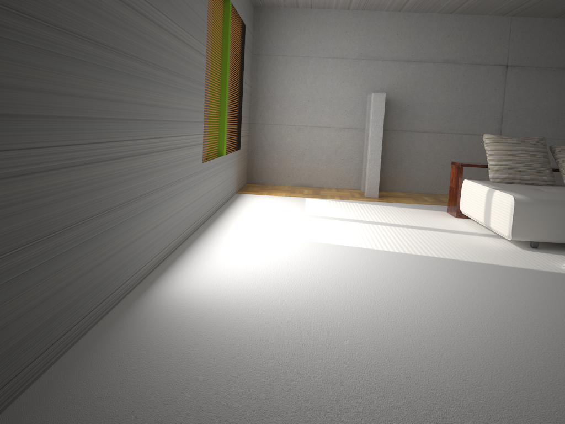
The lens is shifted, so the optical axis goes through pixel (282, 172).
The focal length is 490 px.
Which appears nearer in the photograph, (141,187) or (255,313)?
(255,313)

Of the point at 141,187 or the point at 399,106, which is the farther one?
the point at 399,106

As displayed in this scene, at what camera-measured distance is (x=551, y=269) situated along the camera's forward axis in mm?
4139

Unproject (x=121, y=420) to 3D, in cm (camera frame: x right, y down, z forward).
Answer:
(-59, 90, 178)

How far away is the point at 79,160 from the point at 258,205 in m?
4.34

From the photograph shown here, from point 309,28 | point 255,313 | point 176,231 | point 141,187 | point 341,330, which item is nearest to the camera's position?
point 341,330

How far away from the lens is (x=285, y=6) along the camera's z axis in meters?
8.54

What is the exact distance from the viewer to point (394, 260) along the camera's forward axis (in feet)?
13.6

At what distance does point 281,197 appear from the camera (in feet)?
24.3

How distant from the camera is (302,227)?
529 cm

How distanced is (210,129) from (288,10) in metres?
3.45

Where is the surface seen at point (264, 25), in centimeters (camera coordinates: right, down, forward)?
(-33, -261, 862)

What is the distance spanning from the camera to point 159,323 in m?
2.64

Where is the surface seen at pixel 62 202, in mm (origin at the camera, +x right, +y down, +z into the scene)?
(-970, 130, 2153)

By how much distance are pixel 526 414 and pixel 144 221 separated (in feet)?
7.90

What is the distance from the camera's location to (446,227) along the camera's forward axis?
5.74 meters

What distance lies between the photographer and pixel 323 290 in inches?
130

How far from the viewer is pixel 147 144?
3.24 metres

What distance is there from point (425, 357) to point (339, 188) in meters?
6.44

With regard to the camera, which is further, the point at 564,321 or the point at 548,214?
the point at 548,214

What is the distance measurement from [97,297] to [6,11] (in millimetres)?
1516

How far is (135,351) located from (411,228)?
12.8 ft

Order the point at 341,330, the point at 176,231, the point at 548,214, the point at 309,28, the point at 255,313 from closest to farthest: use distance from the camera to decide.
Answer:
the point at 341,330 < the point at 255,313 < the point at 176,231 < the point at 548,214 < the point at 309,28
